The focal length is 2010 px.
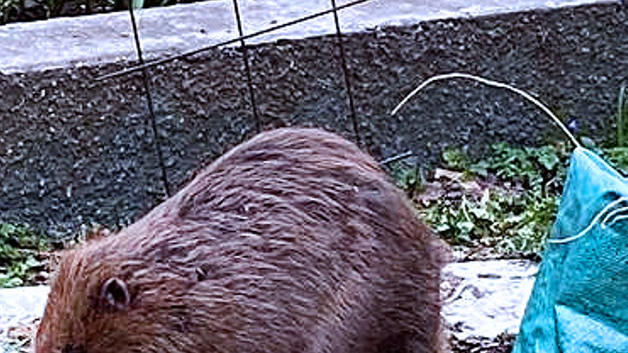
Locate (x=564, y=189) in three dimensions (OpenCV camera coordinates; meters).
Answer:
(0.40, 0.02, 3.23)

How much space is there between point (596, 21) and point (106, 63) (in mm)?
1276

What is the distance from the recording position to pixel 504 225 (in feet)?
15.2

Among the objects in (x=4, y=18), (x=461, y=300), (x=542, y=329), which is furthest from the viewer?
(x=4, y=18)

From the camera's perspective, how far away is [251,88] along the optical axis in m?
4.59

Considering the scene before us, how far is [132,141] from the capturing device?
4.51m

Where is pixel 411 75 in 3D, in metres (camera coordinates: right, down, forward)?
(0.23, -0.24, 4.78)

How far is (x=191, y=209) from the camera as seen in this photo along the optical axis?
3.63 m

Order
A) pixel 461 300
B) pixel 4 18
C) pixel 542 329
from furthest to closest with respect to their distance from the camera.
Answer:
pixel 4 18
pixel 461 300
pixel 542 329

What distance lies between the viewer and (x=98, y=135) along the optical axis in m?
4.46

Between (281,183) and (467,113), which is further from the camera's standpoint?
(467,113)

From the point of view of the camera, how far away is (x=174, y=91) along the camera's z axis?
4522 mm

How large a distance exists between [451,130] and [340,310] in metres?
1.44

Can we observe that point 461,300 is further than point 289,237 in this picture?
Yes

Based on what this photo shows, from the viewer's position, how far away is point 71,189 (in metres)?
4.47

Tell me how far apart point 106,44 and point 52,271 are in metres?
0.55

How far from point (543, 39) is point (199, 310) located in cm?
169

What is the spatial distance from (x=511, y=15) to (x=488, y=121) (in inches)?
10.6

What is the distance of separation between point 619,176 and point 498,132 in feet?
6.05

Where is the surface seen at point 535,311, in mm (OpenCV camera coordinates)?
(350, 215, 3211)

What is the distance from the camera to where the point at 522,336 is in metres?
3.22

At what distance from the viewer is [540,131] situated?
16.6 ft

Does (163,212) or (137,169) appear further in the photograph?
(137,169)
